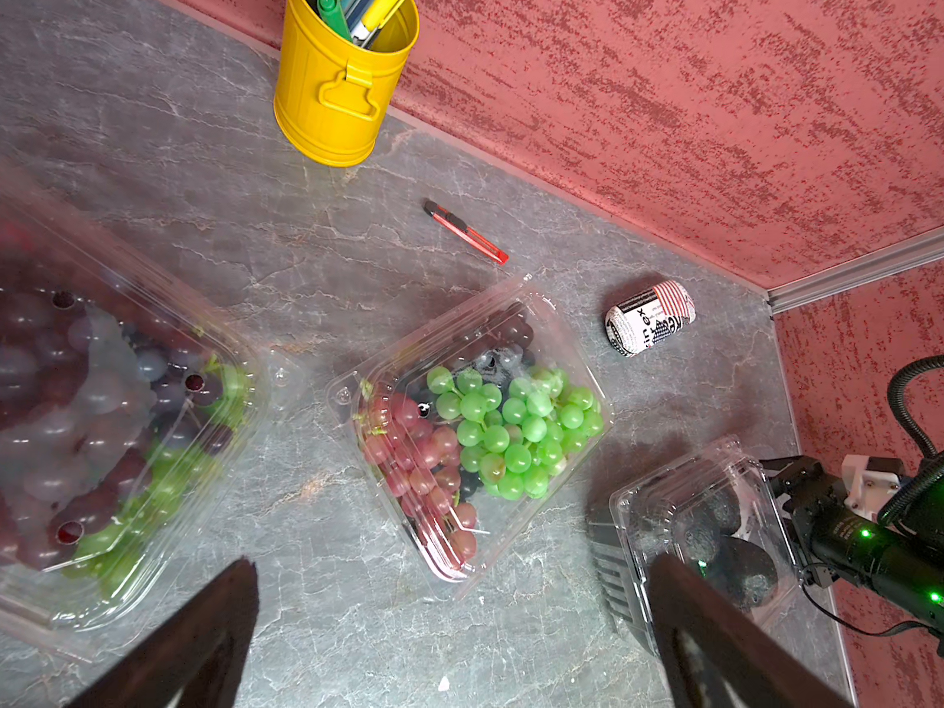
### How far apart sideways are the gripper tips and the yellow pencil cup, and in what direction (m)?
Roughly 0.082 m to the left for the yellow pencil cup.

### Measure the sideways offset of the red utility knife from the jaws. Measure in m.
0.010 m to the left, more or less.

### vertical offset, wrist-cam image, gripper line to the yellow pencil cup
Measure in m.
Around 0.121 m up, I think.

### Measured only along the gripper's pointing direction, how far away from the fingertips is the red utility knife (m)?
0.349 m or so.

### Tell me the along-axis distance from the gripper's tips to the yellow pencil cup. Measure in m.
0.269 m more.

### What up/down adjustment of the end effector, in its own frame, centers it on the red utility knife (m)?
Shift 0.020 m up to line up.

